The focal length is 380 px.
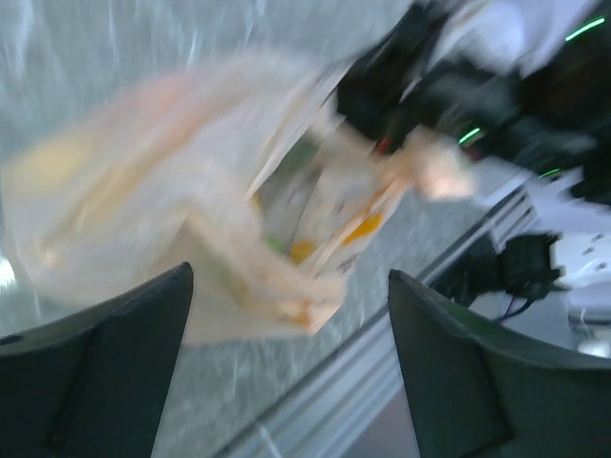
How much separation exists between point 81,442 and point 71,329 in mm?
24

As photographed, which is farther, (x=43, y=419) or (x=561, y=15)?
(x=561, y=15)

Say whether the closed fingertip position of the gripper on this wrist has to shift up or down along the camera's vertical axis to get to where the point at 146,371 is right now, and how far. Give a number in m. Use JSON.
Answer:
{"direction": "down", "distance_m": 0.023}

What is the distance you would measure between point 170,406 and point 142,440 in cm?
26.0

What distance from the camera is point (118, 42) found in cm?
37.3

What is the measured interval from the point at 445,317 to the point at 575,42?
7.02 inches

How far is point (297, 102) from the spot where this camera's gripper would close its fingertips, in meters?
0.176

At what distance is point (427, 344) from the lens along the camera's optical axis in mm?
102

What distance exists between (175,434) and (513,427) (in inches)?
13.55

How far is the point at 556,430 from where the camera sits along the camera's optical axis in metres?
0.055

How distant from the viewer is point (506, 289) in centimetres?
52.4

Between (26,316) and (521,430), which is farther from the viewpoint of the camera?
(26,316)

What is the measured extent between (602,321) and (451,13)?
0.793 meters

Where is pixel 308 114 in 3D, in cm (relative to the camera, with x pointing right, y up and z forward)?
(0.3, 8.6, 27.3)

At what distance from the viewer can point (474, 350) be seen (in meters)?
0.074

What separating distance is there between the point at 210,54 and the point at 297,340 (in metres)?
0.341

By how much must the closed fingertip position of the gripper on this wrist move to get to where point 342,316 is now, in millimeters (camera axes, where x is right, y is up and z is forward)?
(53, -86, 309)

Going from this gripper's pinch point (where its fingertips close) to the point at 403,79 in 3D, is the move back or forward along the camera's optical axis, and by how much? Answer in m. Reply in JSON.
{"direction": "forward", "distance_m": 0.091}

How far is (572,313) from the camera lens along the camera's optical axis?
2.555 feet

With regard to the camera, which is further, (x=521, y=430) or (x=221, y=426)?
(x=221, y=426)

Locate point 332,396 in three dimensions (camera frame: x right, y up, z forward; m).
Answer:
(0.033, -0.190, 0.428)

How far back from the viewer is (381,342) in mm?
483

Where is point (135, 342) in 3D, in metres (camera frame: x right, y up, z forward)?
(-0.046, -0.030, 0.101)

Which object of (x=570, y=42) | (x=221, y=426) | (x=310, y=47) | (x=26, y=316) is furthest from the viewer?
(x=310, y=47)

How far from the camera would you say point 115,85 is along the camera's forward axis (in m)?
0.363

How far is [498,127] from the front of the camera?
0.238m

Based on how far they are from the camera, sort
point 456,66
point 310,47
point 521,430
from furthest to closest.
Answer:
point 310,47, point 456,66, point 521,430
